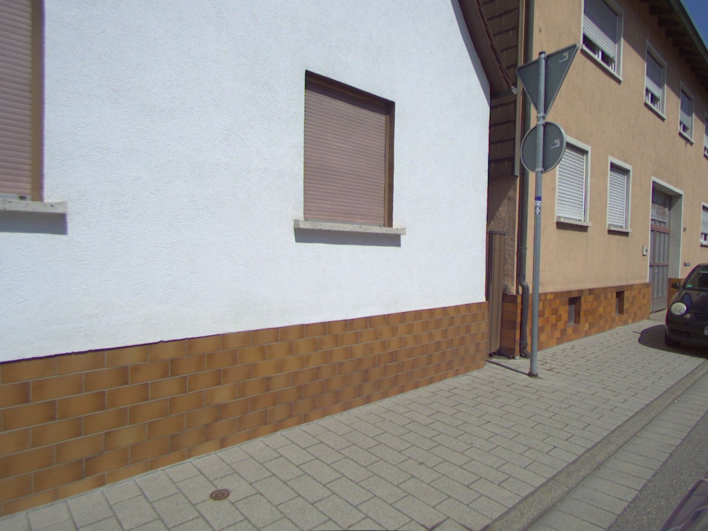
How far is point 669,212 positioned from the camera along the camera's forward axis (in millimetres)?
12613

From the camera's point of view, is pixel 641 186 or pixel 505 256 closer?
pixel 505 256

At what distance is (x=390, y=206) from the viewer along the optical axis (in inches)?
173

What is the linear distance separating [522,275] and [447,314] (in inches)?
71.5

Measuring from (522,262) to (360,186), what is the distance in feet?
10.2

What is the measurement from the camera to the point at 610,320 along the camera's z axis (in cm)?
862

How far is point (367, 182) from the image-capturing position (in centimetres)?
421

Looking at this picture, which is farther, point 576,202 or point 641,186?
point 641,186

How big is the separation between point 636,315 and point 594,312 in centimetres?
251

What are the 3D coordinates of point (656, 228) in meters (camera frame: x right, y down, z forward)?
(8.21, -0.97, 11.78)

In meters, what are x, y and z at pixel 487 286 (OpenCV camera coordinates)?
(1.80, 0.27, 5.90)

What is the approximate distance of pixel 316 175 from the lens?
3798 millimetres

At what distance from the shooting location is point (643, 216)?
1004 centimetres

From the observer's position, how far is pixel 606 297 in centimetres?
840

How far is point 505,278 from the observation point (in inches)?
247

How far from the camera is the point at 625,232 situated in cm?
921

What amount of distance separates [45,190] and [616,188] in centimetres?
974

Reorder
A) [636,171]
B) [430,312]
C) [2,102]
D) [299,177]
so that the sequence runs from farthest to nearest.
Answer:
1. [636,171]
2. [430,312]
3. [299,177]
4. [2,102]

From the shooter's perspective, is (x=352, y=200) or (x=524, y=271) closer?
(x=352, y=200)

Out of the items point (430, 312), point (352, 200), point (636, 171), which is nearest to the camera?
point (352, 200)

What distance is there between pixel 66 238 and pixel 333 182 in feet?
6.87

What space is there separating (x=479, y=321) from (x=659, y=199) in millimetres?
9558

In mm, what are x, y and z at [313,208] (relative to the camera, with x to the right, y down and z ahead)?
(-354, -476, 3791)
